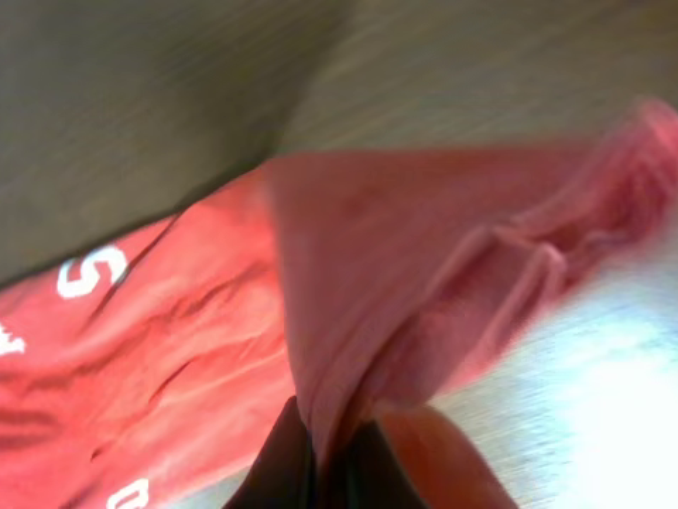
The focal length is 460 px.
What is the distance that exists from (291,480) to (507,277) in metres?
0.26

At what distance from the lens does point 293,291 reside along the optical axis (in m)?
0.31

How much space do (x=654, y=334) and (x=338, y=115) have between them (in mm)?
242

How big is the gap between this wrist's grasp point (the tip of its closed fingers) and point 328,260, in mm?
208

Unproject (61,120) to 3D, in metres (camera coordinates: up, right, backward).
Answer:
(0.099, -0.206, -0.331)

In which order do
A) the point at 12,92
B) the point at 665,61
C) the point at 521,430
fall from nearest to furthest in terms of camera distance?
the point at 665,61, the point at 521,430, the point at 12,92

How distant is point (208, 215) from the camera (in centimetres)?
31.1

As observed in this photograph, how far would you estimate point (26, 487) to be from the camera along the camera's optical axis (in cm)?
35.9

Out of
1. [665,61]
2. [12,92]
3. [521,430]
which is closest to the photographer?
[665,61]

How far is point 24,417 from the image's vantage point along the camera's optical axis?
347 millimetres

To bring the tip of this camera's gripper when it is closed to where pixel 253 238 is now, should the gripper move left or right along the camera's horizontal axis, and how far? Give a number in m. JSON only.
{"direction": "left", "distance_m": 0.055}

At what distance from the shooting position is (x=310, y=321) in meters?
0.30

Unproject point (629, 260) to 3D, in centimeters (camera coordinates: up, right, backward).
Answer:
(-0.4, 17.8, -28.5)

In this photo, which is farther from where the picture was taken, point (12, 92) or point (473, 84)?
point (12, 92)

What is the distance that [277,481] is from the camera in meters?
0.06

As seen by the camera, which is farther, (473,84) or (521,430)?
(521,430)

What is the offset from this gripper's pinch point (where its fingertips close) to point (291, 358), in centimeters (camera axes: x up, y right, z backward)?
(-3.6, -2.9, -21.5)

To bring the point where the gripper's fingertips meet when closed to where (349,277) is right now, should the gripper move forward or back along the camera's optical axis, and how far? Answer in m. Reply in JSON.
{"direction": "forward", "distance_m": 0.204}

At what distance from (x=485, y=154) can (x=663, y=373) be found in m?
0.18

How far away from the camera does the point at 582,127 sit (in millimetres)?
280

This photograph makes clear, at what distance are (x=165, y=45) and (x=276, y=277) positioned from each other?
0.584 ft

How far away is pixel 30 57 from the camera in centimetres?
32.8

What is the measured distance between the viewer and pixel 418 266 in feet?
0.96

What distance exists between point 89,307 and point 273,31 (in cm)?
23.3

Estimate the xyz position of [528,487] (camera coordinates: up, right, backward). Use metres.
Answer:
(-0.158, 0.129, -0.313)

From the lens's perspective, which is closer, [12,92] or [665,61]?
[665,61]

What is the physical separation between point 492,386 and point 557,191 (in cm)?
13.3
